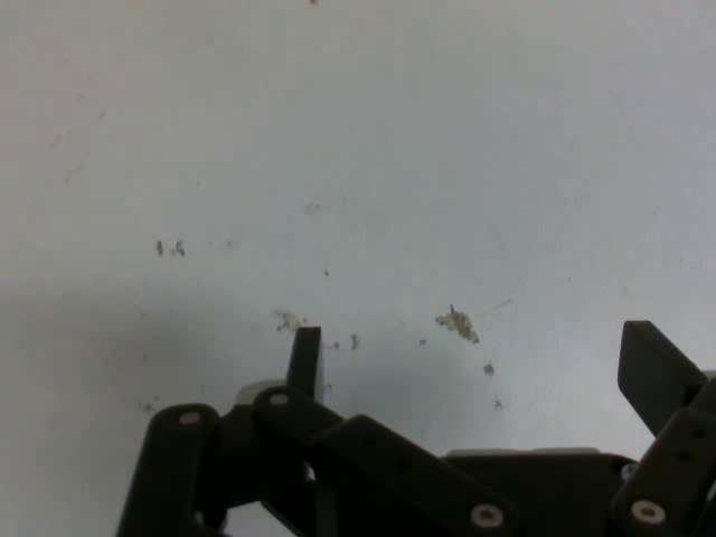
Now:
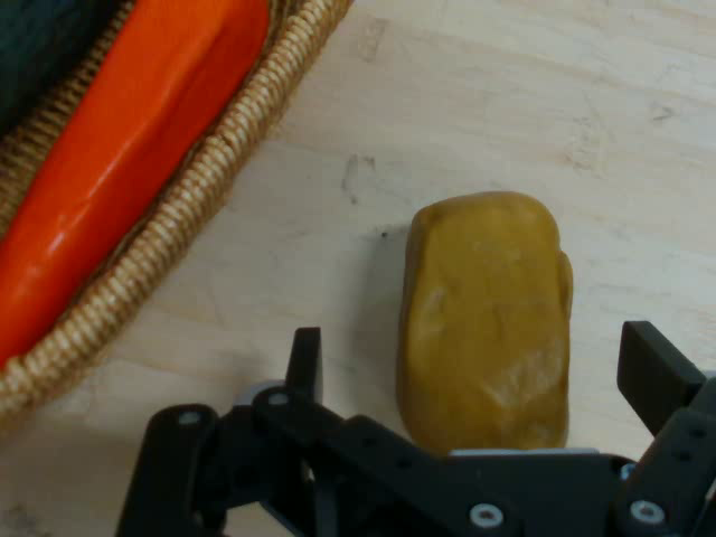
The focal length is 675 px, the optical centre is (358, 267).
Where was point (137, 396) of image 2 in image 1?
out of view
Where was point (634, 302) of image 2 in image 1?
out of view
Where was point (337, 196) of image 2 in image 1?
out of view
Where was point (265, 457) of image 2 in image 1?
moved
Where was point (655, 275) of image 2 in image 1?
out of view
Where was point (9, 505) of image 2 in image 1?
out of view
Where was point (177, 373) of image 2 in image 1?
out of view
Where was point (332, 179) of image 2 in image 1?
out of view
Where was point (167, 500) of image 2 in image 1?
on the gripper
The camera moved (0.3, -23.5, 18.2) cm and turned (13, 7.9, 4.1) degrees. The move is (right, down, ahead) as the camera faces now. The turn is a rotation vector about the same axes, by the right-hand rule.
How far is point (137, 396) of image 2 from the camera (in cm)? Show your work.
Match in image 1: out of view, so can't triangulate
Estimated depth ≈ 21.8 cm
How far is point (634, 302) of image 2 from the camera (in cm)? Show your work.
Match in image 1: out of view, so can't triangulate
Estimated depth ≈ 24.0 cm
